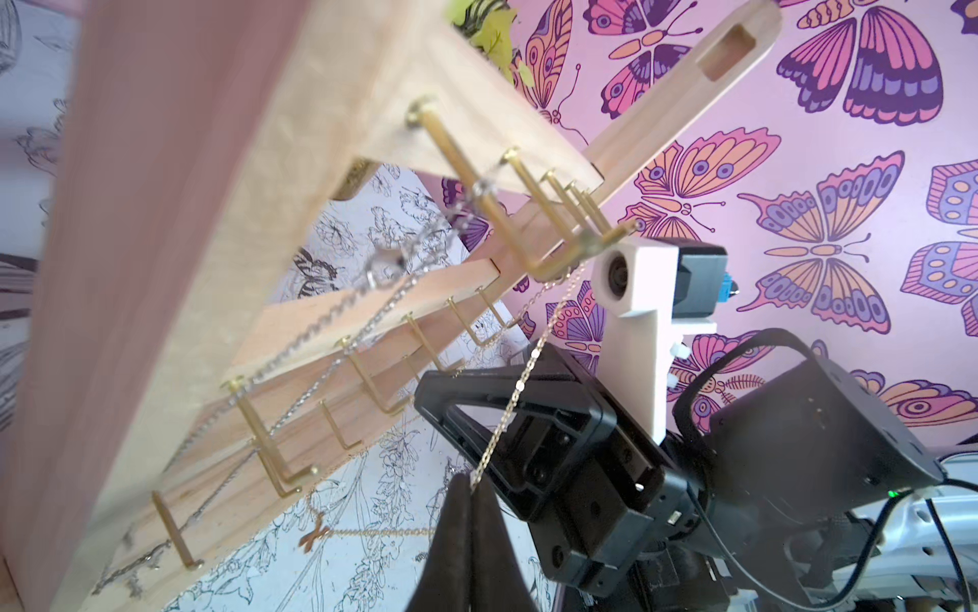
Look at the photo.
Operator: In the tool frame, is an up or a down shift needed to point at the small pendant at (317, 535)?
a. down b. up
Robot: a.
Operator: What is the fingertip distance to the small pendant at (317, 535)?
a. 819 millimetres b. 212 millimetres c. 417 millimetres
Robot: b.
